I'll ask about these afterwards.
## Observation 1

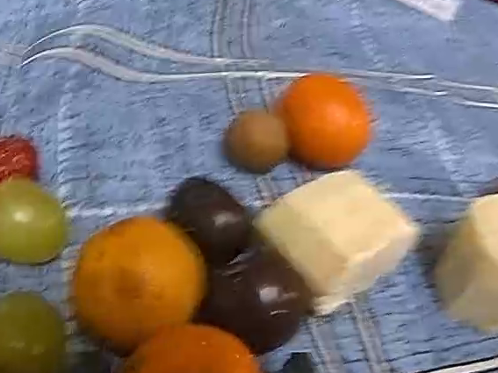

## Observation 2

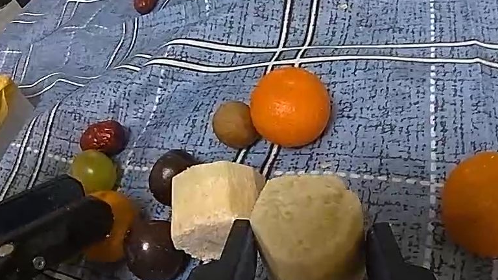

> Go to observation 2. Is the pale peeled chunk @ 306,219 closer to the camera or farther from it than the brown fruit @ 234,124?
closer
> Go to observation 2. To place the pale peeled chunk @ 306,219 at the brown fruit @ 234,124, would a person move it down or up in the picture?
up
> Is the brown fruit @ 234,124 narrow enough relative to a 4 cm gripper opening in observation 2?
yes
